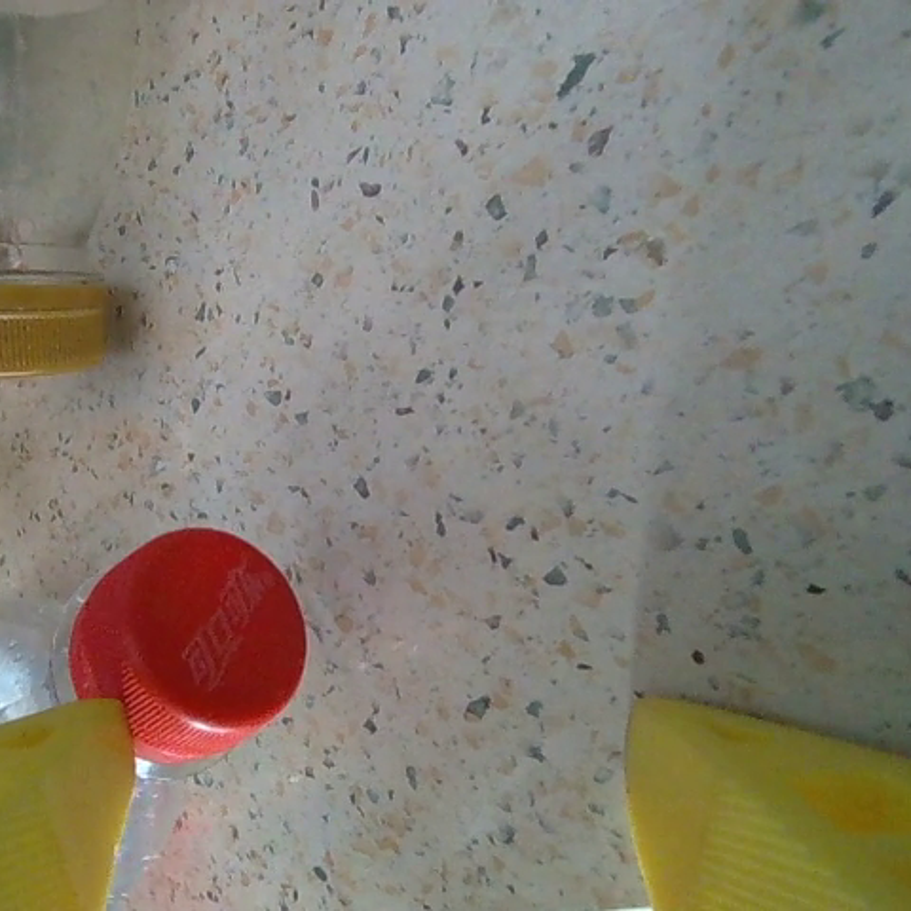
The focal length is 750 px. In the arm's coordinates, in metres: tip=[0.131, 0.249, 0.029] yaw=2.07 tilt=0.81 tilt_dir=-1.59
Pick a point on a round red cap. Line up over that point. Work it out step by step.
Round red cap: at (188, 634)
Spot straight below the gripper: (472, 691)
Gap right in the picture ≈ -0.020 m
Gap up in the picture ≈ 0.012 m
Picture right, in the arm's axes = (cos(yaw), sin(yaw)) = (cos(2.07), sin(2.07)) = (-0.479, 0.878)
Picture up, in the arm's axes = (-sin(yaw), cos(yaw)) = (-0.878, -0.479)
Move = gap right · picture right + gap up · picture up = -0.020 · (-0.479, 0.878) + 0.012 · (-0.878, -0.479) = (-0.001, -0.023) m
Goal = tip + move = (0.131, 0.249) + (-0.001, -0.023) = (0.130, 0.226) m
Distance to move = √((-0.001)² + (-0.023)²) = 0.023 m
Already lined up (within 0.02 m)? 0.023 ≥ 0.02, so no
